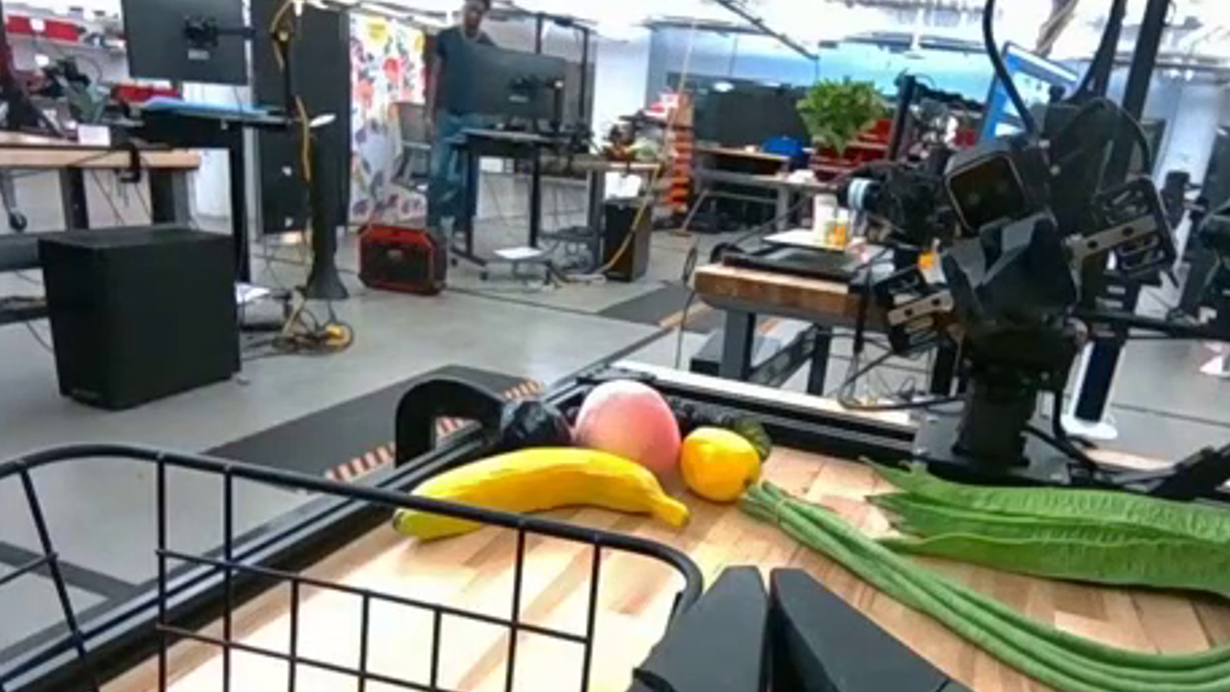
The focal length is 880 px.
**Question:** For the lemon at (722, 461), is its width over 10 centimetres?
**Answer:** No.

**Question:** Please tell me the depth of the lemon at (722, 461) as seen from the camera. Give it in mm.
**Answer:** 615 millimetres.

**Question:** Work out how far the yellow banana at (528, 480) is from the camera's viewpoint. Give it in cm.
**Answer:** 55.7 centimetres.

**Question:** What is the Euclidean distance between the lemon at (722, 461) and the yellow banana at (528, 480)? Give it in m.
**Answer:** 0.138 metres.

